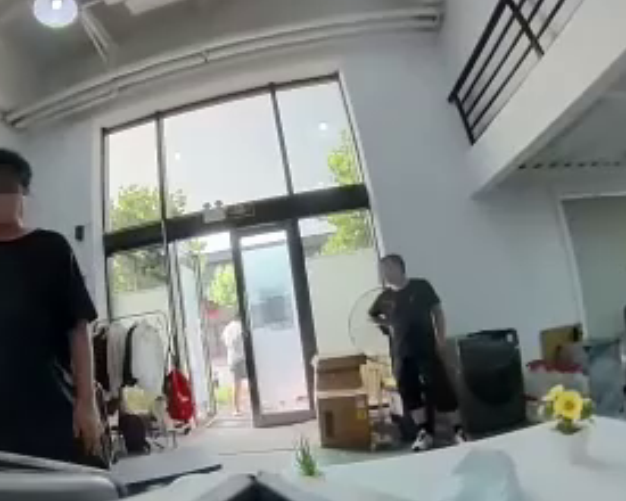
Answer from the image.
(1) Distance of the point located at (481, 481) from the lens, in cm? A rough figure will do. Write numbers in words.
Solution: forty-nine centimetres
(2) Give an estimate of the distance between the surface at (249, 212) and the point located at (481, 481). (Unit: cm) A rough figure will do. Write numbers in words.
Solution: three hundred ninety centimetres
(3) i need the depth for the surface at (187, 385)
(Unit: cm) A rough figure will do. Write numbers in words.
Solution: three hundred forty-one centimetres
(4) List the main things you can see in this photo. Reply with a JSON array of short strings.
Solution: ["people in dark clothes", "tall windows", "glass door", "clothes rack", "red bag", "cardboard boxes", "yellow flowers", "small green plant", "white surface", "black railing", "ceiling light", "trees outside"]
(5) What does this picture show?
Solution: It shows a bright, high-ceilinged room with tall windows and a glass door, where two people in dark clothes stand among boxes, a clothes rack and other items.
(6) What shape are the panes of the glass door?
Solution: Tall and rectangular
